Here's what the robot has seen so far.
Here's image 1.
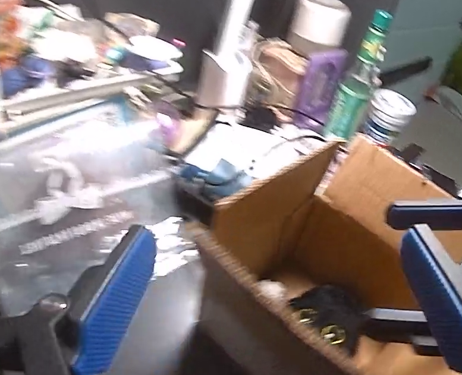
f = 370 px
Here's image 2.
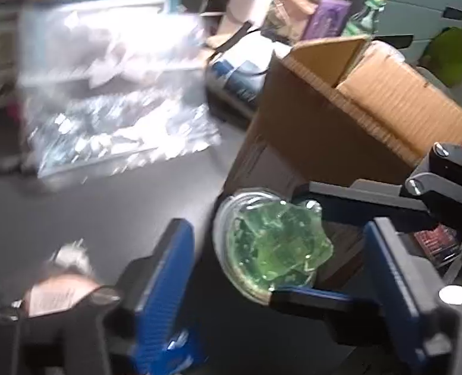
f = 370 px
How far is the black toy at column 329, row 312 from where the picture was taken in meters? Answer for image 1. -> Judging by eye, the black toy at column 329, row 312 is 0.31 meters from the camera.
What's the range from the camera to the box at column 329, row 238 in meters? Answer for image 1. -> The box at column 329, row 238 is at a depth of 0.35 meters.
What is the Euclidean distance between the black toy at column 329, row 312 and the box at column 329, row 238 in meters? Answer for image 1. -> The actual distance between the black toy at column 329, row 312 and the box at column 329, row 238 is close to 0.08 meters.
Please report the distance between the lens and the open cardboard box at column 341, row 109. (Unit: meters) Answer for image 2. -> The distance from the camera to the open cardboard box at column 341, row 109 comes out to 0.22 meters.
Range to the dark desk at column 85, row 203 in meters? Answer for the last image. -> The photo places the dark desk at column 85, row 203 at a depth of 0.33 meters.
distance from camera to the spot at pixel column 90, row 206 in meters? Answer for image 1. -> The z-distance from the camera to the spot at pixel column 90, row 206 is 0.35 meters.
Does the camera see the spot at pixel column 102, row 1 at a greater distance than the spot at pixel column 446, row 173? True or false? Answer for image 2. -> True.
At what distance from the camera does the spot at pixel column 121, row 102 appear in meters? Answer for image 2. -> Relative to the camera, the spot at pixel column 121, row 102 sits at a depth of 0.36 meters.
